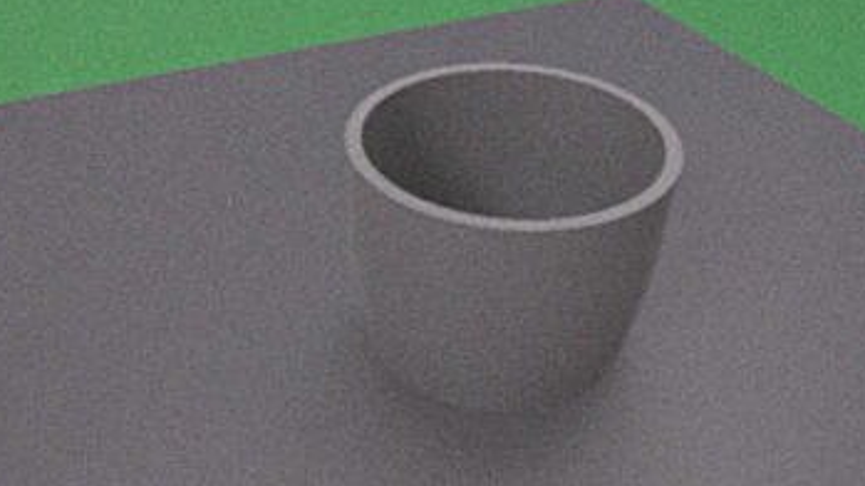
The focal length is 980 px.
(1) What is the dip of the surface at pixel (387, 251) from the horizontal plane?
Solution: 88°
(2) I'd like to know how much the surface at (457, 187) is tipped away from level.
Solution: 84°
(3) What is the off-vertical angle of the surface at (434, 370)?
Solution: 10°
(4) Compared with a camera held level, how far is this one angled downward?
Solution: 35°
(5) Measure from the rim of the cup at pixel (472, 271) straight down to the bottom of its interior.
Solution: 0.05 m
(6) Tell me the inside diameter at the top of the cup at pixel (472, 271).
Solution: 0.07 m
